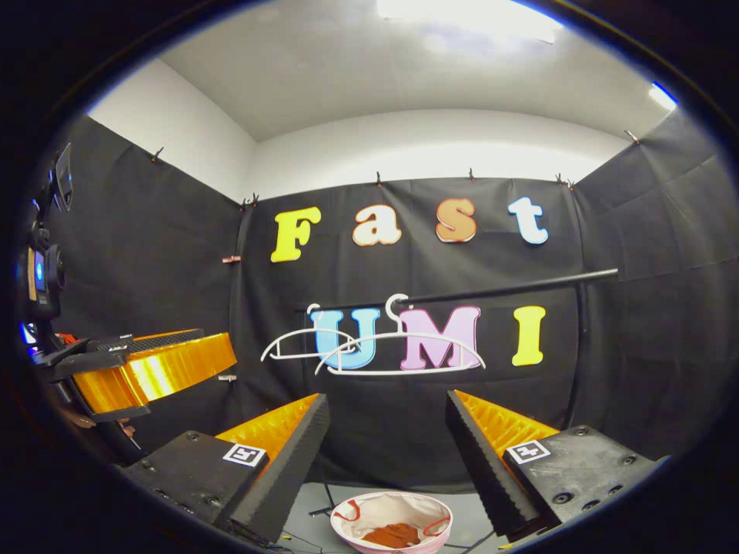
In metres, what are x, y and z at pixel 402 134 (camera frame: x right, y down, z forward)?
(0.259, -1.402, 1.779)

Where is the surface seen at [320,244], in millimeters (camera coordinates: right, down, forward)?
(-243, -184, 1193)

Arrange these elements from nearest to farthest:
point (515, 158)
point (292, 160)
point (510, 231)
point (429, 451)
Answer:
1. point (429, 451)
2. point (510, 231)
3. point (515, 158)
4. point (292, 160)

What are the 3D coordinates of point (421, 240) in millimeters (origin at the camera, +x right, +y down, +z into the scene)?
(240, -194, 1116)

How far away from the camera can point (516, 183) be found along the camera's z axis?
3.678 ft

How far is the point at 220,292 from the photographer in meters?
1.088

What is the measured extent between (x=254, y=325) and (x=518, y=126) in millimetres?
2849

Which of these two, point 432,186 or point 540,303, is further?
point 432,186

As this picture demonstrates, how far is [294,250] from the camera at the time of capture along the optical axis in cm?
119.5

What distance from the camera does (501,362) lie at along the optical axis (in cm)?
88.7

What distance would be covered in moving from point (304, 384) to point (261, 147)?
248.5cm

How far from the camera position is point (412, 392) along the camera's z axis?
923mm

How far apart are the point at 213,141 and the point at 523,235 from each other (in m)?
2.403

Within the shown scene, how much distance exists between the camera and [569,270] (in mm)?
927

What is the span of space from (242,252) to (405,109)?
211.5cm

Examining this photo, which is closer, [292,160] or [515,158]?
[515,158]

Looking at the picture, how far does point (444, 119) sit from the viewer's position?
176.9cm

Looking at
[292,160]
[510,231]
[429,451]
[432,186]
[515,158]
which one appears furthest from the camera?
[292,160]

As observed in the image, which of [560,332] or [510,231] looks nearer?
[560,332]

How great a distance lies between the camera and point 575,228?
38.37 inches

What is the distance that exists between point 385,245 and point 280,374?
869 millimetres

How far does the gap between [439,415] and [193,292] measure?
1.262 meters

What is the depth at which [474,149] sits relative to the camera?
1.609 metres
